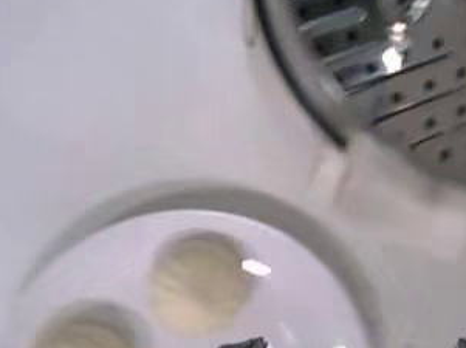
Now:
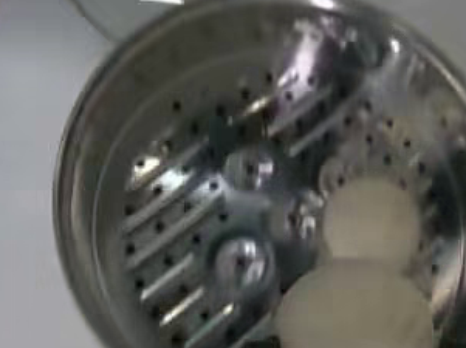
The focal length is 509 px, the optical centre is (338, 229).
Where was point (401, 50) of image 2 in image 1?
out of view
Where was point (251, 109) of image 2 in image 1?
out of view
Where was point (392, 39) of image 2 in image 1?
out of view
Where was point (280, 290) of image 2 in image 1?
[434, 44]
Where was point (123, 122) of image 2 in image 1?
out of view
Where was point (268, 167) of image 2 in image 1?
out of view
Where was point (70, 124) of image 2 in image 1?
out of view
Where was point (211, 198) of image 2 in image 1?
out of view
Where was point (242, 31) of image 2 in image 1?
out of view
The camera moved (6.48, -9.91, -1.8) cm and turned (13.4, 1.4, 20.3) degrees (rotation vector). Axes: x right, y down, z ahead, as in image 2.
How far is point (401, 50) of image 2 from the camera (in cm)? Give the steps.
In image 1: out of view, so can't triangulate
Depth by eye ≈ 37.9 cm
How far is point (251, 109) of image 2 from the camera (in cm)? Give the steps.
In image 1: out of view, so can't triangulate
Depth by eye ≈ 40.0 cm
